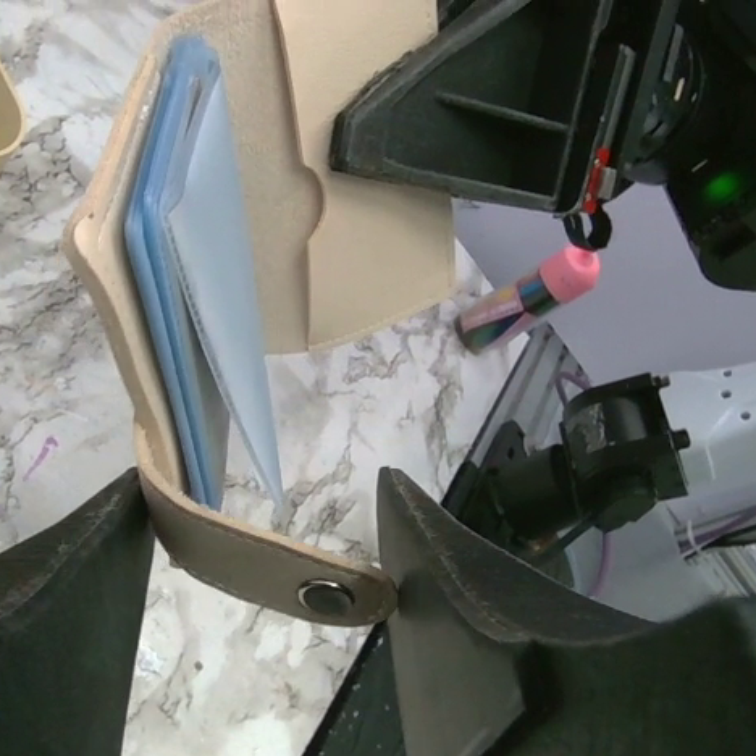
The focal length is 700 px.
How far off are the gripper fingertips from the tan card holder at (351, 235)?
About 8.6 cm
